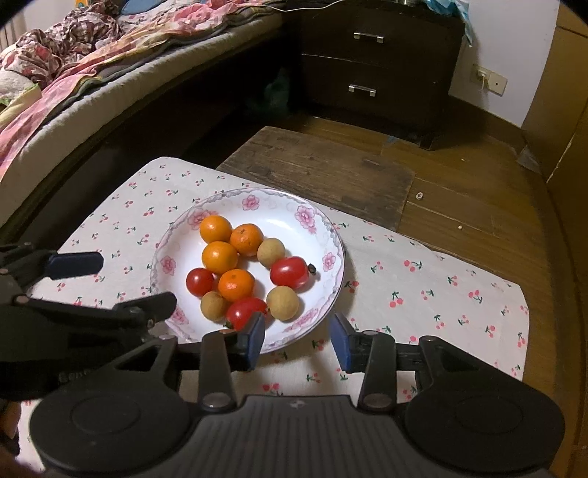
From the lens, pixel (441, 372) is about 64 mm away.
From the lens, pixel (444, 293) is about 252 mm away.
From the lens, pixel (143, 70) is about 346 mm away.
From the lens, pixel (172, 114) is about 468 mm away.
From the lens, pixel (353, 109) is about 852 mm away.
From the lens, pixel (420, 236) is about 646 mm away.
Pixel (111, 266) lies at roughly 279 mm from the camera.
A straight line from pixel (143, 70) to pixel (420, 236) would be 717 mm long.
